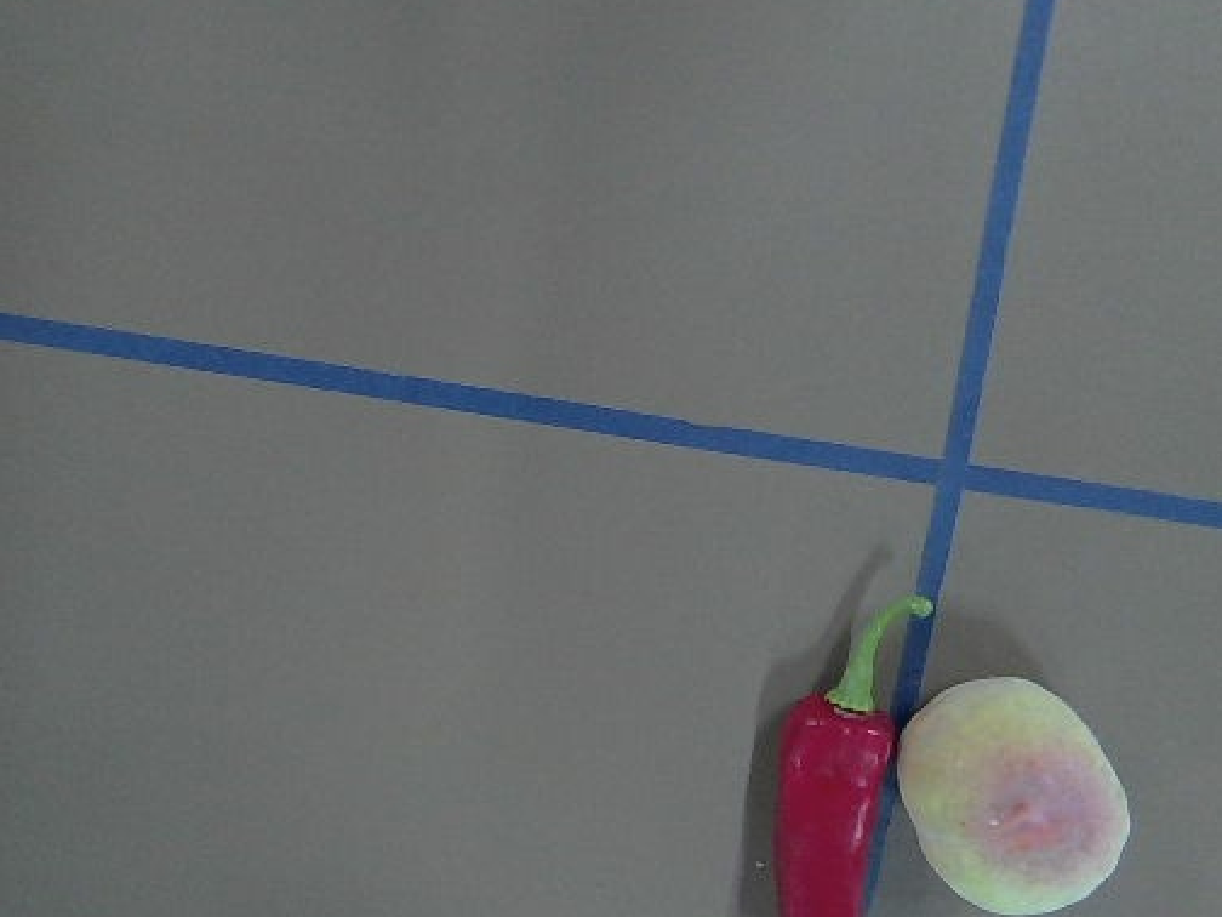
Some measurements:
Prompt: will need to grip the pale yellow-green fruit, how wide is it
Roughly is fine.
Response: 70 mm

